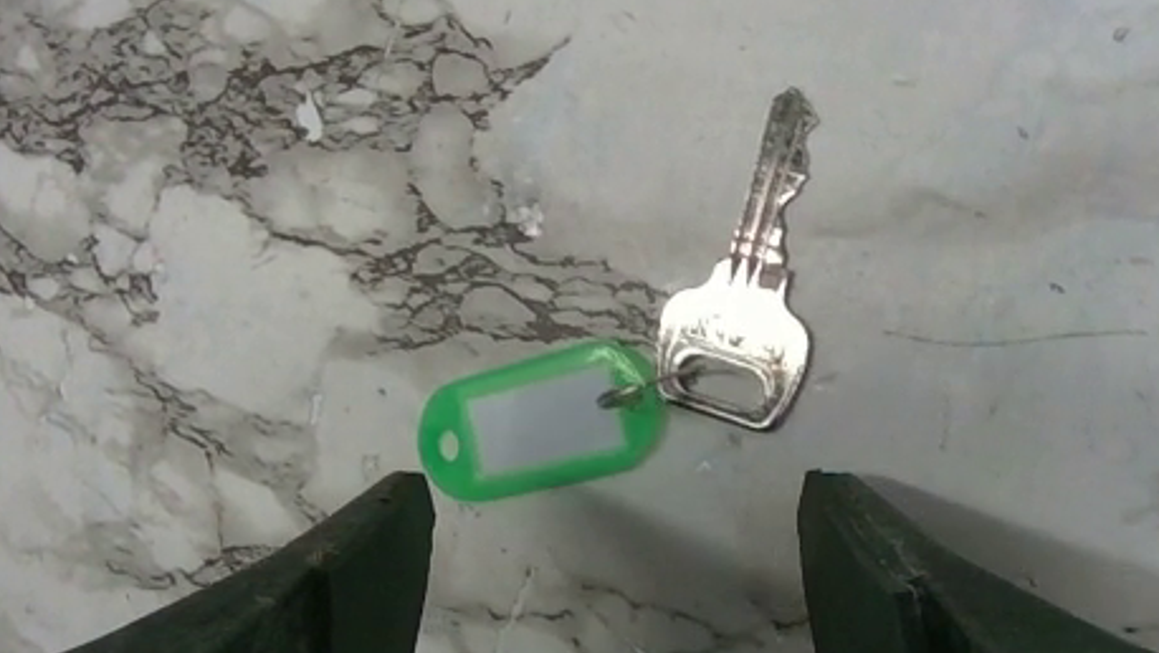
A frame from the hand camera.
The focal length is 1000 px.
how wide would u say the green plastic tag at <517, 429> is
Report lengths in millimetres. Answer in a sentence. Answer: In reality, the green plastic tag at <517, 429> is 22 millimetres wide.
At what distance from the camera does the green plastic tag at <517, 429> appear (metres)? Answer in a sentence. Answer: In this image, the depth of the green plastic tag at <517, 429> is roughly 0.176 metres.
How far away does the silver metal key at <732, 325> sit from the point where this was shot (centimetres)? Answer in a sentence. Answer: The camera is separated from the silver metal key at <732, 325> by 16.0 centimetres.
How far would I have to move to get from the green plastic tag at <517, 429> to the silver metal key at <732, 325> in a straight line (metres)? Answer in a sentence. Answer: The distance of the green plastic tag at <517, 429> from the silver metal key at <732, 325> is about 0.044 metres.
